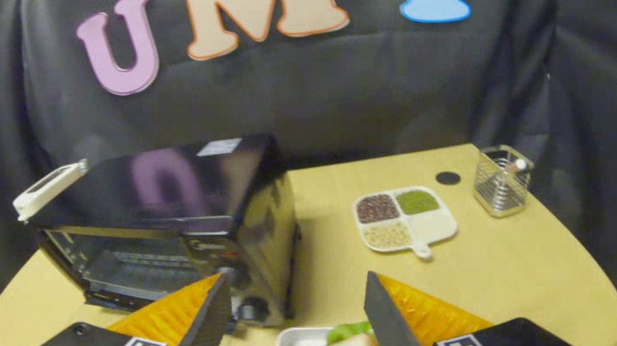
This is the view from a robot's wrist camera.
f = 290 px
Prompt: What distance separates pixel (66,124) from the camera?
Response: 70.5 centimeters

Prompt: Could you estimate how far the small white tray at (286,345) is from the camera?
Response: 24.6 centimeters

Prompt: Who's farther from the camera here, the toaster oven at (175,223) or pixel (359,292)?
Response: pixel (359,292)

